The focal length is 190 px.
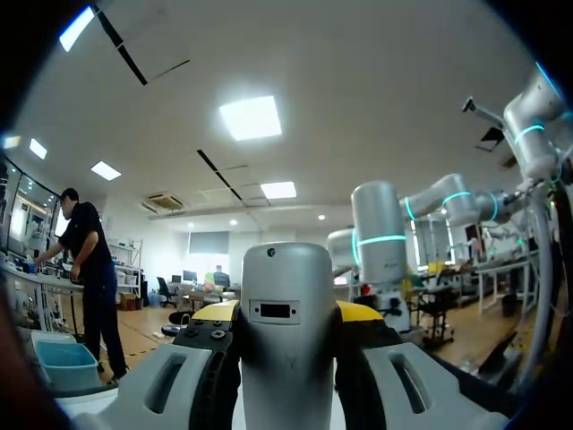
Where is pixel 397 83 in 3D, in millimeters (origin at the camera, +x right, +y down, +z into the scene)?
(1082, -1397, 1307)

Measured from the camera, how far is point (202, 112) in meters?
1.67

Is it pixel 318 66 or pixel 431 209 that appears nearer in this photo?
pixel 431 209

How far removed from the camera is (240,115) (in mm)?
1719

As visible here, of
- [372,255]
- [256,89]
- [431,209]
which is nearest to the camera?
[372,255]

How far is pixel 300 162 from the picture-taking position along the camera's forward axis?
2.78 metres

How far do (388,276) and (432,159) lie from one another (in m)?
3.34

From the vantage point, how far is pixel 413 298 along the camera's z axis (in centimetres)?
219.6

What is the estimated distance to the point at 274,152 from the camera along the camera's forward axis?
252.2 cm

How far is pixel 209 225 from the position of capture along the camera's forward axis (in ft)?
16.35

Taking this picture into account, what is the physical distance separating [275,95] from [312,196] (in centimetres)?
253.1

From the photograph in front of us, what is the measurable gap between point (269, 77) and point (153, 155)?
203.9 centimetres

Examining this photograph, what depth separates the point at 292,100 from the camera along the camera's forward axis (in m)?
1.67

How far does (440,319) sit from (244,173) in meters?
3.78

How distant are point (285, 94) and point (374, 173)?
2.15m

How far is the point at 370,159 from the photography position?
2675mm

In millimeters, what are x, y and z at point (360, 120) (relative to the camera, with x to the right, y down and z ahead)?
(819, -1197, 1908)

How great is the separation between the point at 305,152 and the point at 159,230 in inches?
189.88

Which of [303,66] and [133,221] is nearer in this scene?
[303,66]

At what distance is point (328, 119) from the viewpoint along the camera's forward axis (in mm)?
1939

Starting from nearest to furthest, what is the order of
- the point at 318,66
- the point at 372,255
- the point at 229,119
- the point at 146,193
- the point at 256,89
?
the point at 372,255 < the point at 318,66 < the point at 256,89 < the point at 229,119 < the point at 146,193

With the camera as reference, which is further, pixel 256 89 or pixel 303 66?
pixel 256 89

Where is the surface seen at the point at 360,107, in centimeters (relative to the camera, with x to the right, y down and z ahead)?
(76.5, -125.6, 172.2)
